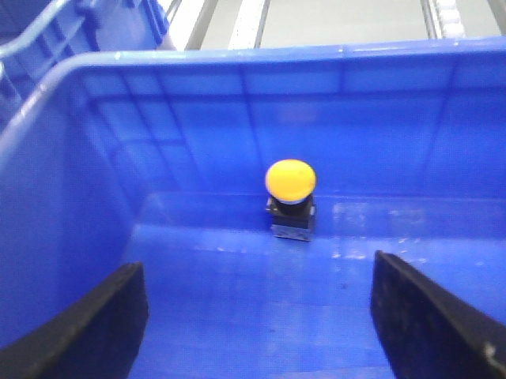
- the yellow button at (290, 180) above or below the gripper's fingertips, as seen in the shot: above
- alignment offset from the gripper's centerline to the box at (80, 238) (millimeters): left 140, then down 81
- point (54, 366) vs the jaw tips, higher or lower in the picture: lower
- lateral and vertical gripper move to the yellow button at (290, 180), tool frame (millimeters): right 26, then down 35
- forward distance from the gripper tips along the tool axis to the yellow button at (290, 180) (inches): 7.2
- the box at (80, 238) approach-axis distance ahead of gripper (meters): 0.177
